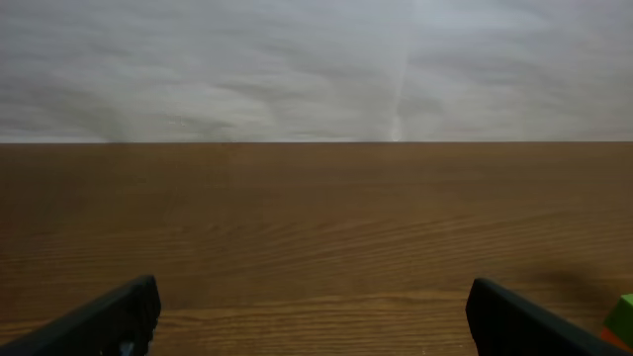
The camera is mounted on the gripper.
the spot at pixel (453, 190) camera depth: 0.514 meters
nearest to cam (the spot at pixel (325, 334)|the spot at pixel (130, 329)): the spot at pixel (130, 329)
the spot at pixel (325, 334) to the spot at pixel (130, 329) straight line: 0.227 meters
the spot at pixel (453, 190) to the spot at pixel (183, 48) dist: 0.510 meters
